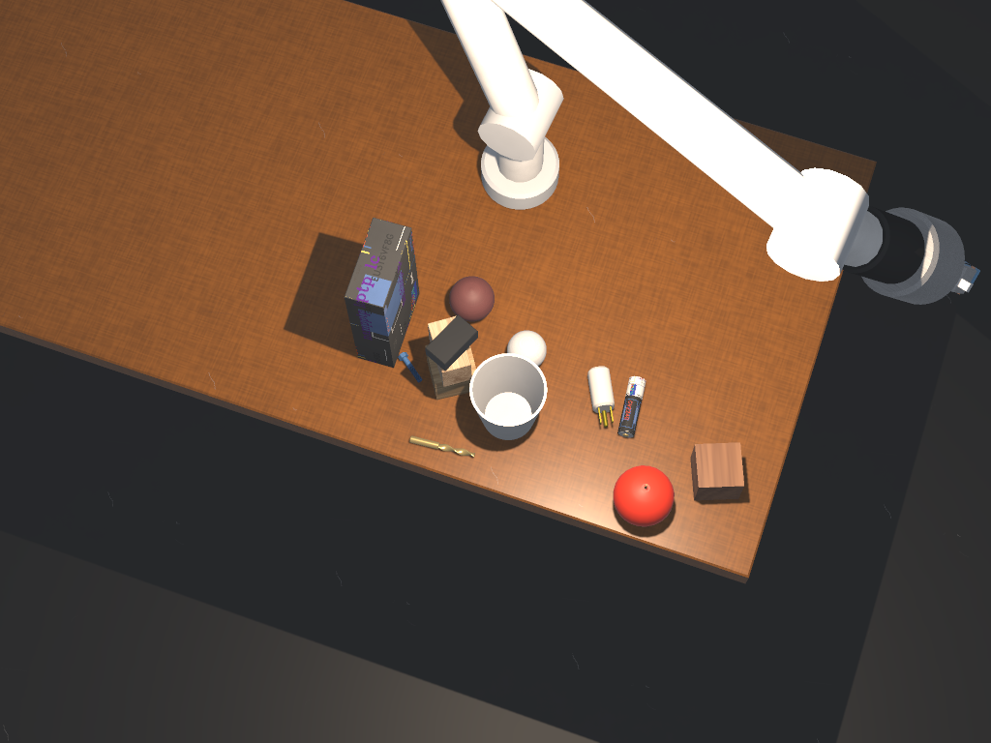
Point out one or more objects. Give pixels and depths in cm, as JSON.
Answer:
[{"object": "plug", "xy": [601, 392], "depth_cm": 181.8}]

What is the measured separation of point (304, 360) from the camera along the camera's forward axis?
1.865 m

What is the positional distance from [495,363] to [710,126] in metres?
0.419

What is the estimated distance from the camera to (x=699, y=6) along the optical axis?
9.588 feet

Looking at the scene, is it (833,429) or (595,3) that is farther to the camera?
(595,3)

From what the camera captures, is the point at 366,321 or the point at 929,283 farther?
the point at 366,321

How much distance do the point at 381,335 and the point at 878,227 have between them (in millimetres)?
538

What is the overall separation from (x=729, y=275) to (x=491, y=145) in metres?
0.307

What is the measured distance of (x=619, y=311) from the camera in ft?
6.179

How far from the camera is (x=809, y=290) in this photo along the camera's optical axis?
6.203ft

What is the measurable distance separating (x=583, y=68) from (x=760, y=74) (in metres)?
1.439

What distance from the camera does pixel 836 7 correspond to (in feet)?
9.579

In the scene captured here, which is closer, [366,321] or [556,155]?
[366,321]

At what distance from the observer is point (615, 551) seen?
2.584 m

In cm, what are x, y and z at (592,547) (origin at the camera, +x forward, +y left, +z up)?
(258.7, -14.8, -26.7)

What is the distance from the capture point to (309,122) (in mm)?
1969

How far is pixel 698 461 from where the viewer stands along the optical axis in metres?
1.771

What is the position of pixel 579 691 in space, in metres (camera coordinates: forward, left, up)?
(2.510, -0.123, -0.472)
